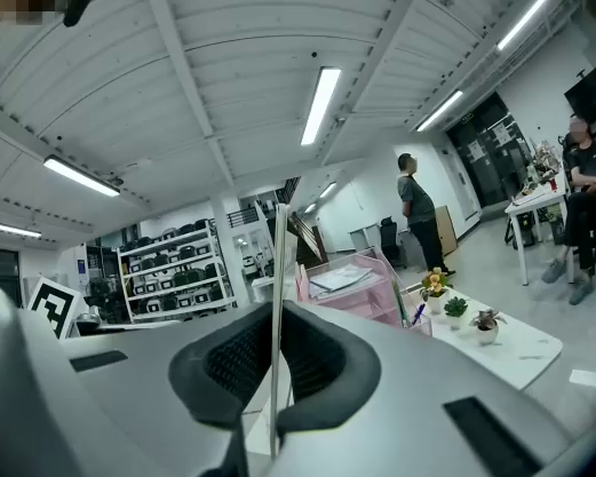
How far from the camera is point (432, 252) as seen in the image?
1874mm

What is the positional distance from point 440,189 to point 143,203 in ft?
20.561

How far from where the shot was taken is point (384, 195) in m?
3.652

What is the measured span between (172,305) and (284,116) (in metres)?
3.677

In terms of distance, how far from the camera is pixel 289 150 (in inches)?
119.14

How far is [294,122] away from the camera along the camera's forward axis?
7.302 ft

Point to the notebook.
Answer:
(275, 269)

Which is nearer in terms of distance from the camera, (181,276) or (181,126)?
(181,126)

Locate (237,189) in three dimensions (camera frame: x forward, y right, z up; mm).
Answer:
(3333, -1255, 1009)

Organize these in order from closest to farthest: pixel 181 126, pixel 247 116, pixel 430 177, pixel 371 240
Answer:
1. pixel 181 126
2. pixel 247 116
3. pixel 430 177
4. pixel 371 240

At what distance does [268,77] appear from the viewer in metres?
1.351

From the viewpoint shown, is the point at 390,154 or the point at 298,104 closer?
the point at 298,104

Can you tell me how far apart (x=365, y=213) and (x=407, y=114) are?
2566 mm

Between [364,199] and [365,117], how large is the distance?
7.412ft

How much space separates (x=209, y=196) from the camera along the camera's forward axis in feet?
10.405

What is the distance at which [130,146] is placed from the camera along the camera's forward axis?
1.417 meters

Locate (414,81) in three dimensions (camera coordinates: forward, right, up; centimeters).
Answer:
(183.4, 196.2, 241.0)

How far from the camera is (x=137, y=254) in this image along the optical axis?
8.616ft
